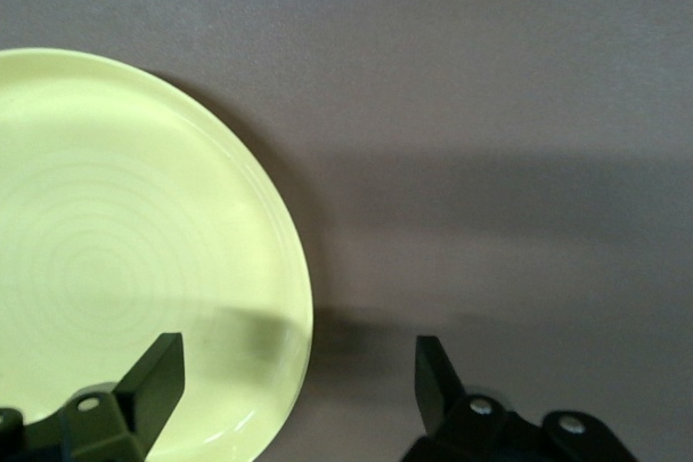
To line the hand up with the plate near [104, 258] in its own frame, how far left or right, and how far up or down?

Left: 79 mm, up: 32 mm.

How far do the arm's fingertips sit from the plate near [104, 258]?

Around 86 mm.

